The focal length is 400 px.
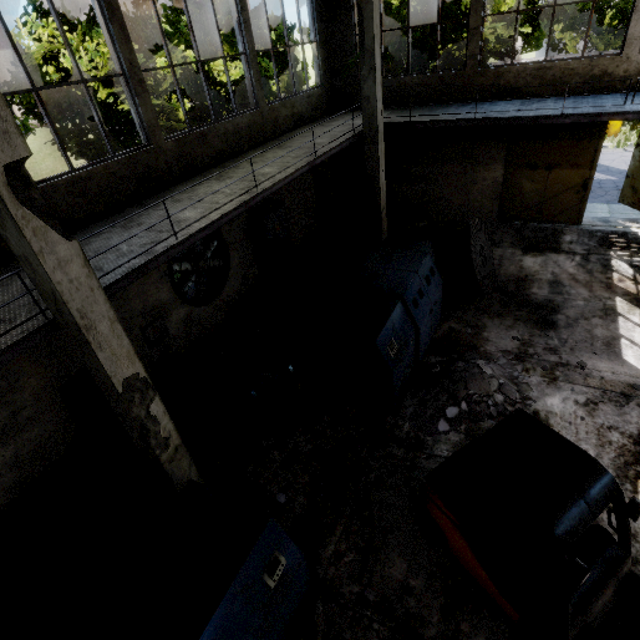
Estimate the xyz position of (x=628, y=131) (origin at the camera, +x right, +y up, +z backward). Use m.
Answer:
(18.08, 11.03, -23.38)

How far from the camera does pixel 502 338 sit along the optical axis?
9620 mm

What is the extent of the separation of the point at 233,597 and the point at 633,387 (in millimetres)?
8232

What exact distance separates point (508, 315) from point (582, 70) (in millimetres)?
7598

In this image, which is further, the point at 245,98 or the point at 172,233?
the point at 245,98

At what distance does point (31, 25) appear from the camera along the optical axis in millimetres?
13153

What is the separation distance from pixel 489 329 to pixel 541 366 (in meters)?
1.60

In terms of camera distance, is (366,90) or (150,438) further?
(366,90)

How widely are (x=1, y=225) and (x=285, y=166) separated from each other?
21.1 ft

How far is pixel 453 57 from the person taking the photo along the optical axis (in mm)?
16643

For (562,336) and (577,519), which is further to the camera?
(562,336)

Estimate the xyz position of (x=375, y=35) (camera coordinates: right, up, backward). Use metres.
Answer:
(1.45, 7.36, -10.45)

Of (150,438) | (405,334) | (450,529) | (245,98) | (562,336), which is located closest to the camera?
(450,529)

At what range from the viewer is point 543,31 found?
1181 inches

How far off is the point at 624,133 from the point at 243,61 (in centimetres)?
2346

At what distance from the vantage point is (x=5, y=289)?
578 centimetres

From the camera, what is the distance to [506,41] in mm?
29815

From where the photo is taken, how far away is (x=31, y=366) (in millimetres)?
7148

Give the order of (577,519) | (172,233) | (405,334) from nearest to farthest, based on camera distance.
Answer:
1. (577,519)
2. (172,233)
3. (405,334)

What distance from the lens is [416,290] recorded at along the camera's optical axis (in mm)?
8852

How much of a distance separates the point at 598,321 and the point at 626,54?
7.53 meters

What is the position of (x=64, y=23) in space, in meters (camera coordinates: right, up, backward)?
(-8.42, 9.78, -13.42)

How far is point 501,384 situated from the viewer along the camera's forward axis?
802 centimetres
